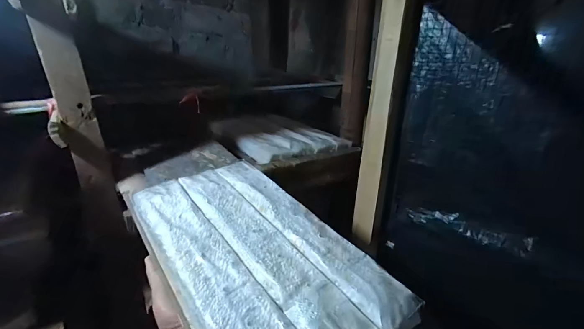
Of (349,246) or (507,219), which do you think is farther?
(507,219)

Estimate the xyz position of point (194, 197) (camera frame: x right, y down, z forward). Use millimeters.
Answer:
(-144, 49, 430)

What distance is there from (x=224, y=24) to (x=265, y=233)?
1.11 meters

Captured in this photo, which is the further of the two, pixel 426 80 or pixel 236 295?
pixel 426 80

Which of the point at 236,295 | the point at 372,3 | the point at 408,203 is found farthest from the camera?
the point at 372,3

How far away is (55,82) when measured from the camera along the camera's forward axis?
42.5 cm

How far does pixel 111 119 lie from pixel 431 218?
0.75 metres

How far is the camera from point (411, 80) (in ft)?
1.86

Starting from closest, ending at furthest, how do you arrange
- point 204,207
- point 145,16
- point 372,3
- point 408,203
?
point 204,207 < point 408,203 < point 372,3 < point 145,16

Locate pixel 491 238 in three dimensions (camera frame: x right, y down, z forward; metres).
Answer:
(0.361, 0.135, 0.529)

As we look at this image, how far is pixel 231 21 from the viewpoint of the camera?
1227 millimetres

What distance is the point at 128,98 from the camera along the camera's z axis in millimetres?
702

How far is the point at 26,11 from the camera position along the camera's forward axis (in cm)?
39.5

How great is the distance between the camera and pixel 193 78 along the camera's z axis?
0.89 m

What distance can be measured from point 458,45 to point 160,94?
0.69 metres

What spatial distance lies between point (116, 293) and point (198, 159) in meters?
0.37

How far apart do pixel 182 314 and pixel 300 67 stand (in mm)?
1218

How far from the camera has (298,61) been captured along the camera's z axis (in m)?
1.35

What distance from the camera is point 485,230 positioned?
0.54m

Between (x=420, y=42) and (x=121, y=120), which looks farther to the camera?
(x=121, y=120)

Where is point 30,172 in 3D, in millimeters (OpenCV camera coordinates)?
(-461, 14, 514)

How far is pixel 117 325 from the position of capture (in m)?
0.67

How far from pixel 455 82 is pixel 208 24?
1.01 m
